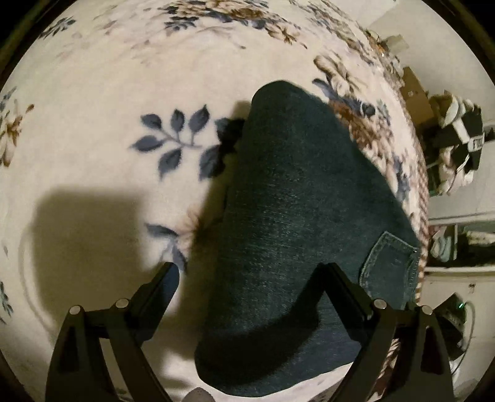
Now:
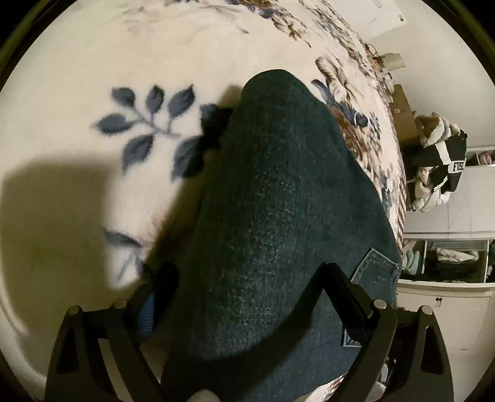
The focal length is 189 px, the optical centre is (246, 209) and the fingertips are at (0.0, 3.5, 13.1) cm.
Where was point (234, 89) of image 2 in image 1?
[241, 104]
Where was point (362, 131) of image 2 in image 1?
[370, 120]
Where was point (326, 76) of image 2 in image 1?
[326, 73]
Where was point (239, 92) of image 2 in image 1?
[247, 105]
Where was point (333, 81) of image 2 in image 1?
[334, 76]
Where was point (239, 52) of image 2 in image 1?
[240, 67]
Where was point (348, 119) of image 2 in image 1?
[354, 111]
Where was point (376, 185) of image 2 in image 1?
[389, 170]
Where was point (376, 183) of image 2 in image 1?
[389, 169]
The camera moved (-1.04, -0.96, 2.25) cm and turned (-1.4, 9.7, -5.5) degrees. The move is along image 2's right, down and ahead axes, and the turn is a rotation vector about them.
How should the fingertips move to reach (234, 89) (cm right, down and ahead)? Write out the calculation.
Match in image 1: (241, 104)
Lens distortion: too large to triangulate
Depth by eye: about 11.2 cm
Right of the camera: about -0.8 cm
Down from the camera: about -8.4 cm
Offset = (right, down, depth) - fingertips = (-0.8, -8.4, 11.2) - (0.0, 3.5, 13.1) = (-0.8, -11.9, -1.9) cm
Between the fingers? no
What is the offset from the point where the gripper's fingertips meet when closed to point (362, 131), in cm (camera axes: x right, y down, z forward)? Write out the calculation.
Match in image 1: (370, 120)
Lens distortion: too large to triangulate
Depth by eye: about 23.4 cm
Right of the camera: about 17.8 cm
Down from the camera: about -12.1 cm
Offset = (right, down, depth) - fingertips = (17.8, -12.1, 23.4) - (0.0, 3.5, 13.1) = (17.8, -15.6, 10.3) cm
Between the fingers? no
